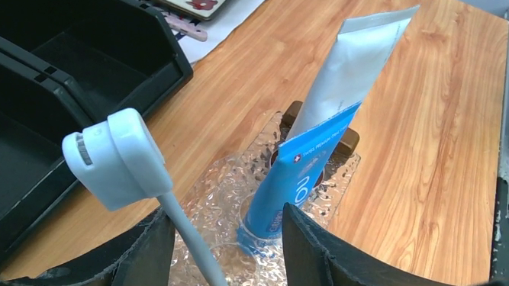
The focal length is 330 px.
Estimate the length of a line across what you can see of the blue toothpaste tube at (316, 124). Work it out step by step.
True size: about 14.3 cm
Endpoints: (244, 249), (382, 13)
Apparent size = sqrt((382 - 244)^2 + (249 - 13)^2) = 273 px
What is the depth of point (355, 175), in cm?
33.5
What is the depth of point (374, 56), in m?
0.155
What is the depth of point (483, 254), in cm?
30.8
